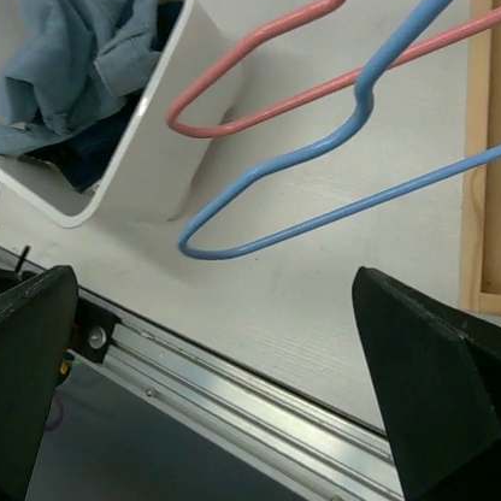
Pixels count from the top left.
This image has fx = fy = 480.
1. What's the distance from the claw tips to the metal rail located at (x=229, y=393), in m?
Approximately 0.425 m
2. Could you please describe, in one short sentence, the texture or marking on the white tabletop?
The white tabletop has a faint, streaky wood-grain texture.
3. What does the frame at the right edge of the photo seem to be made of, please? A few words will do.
Light-coloured wood
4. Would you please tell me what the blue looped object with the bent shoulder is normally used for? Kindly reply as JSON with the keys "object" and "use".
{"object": "clothes hanger", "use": "hanging up clothes"}
